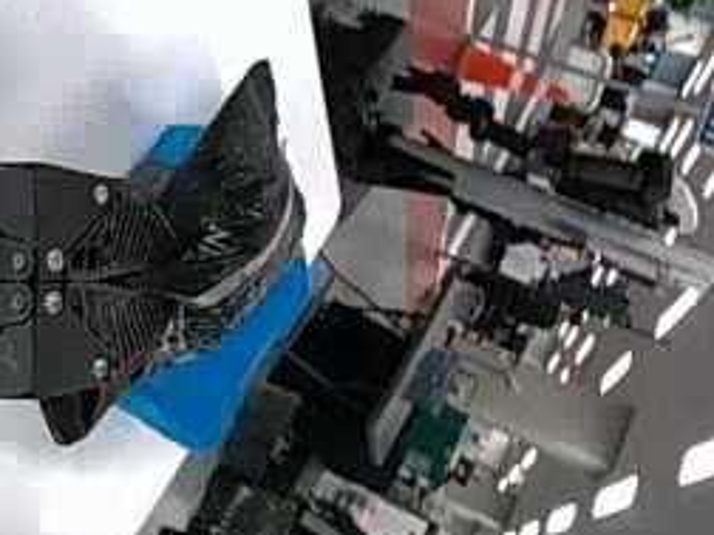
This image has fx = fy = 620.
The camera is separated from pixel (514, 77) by 397 centimetres.
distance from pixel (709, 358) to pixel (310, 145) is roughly 565 centimetres
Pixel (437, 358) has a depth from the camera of 280 centimetres.
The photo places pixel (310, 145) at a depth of 77 centimetres.
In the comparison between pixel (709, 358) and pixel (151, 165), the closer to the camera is pixel (151, 165).
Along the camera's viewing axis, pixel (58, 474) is 55 centimetres out.
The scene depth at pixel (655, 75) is 1146 centimetres.
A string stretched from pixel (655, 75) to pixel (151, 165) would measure 1291 centimetres.
